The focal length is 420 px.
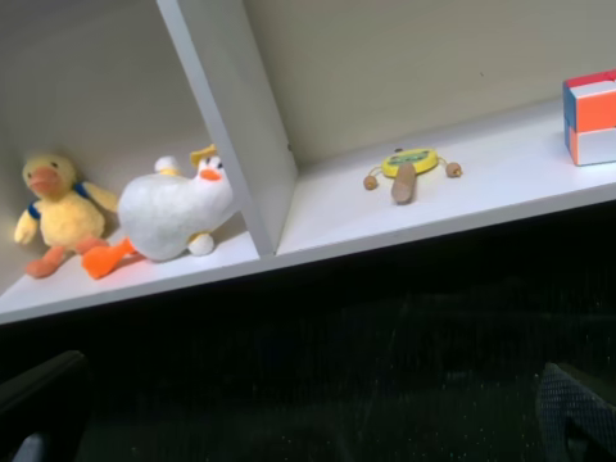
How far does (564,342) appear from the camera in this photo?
287 mm

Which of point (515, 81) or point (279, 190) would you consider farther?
point (515, 81)

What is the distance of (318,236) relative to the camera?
32.8cm

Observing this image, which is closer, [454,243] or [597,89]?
[597,89]

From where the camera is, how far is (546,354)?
282 millimetres

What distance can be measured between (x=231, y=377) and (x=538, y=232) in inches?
12.06

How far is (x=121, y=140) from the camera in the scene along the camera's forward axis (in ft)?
1.500

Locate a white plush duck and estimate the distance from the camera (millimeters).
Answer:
(172, 209), 341 millimeters

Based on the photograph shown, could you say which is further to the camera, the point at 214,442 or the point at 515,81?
the point at 515,81

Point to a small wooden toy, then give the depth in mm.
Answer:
(404, 172), 362 mm

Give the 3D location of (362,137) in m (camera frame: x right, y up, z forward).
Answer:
(0.062, 0.107, 0.487)

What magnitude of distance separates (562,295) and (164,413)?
12.71 inches

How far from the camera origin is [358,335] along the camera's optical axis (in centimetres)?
34.8

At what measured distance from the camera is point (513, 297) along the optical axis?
33.5cm

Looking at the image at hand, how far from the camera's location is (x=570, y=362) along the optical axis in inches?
10.73

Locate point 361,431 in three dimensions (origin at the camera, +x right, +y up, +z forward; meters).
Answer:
(0.034, -0.129, 0.270)

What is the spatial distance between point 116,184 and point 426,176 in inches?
13.58

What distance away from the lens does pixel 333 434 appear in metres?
0.274

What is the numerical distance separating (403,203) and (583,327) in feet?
0.491

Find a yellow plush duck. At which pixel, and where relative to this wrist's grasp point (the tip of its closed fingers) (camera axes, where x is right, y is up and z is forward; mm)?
(62,213), offset (-258, 50, 336)
